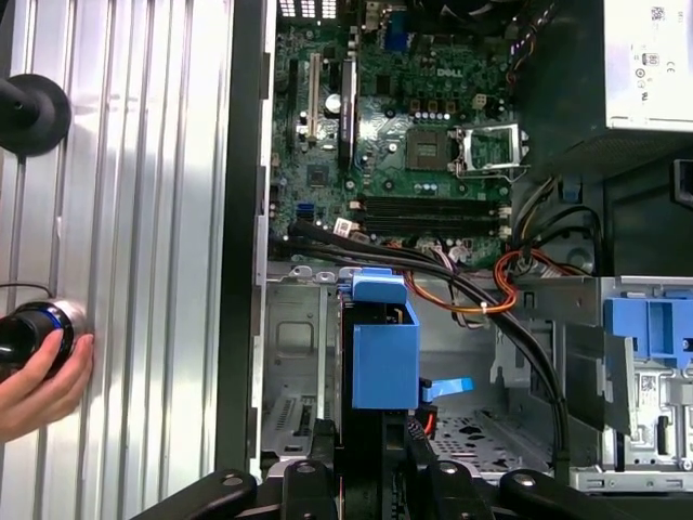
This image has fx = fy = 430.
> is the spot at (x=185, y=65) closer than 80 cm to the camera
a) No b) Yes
b)
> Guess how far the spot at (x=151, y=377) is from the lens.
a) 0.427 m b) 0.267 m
a)
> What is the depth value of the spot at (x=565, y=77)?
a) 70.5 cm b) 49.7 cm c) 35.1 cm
c)
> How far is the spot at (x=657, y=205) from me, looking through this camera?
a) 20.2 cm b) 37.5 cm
b)
